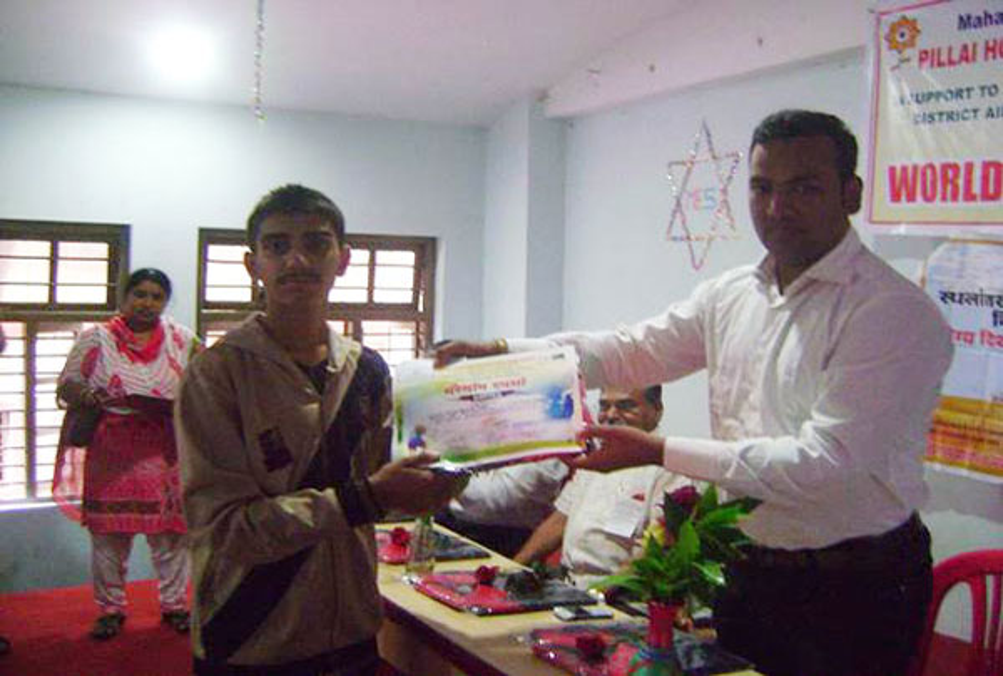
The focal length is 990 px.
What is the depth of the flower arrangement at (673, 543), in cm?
177.4
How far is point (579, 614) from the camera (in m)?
2.266
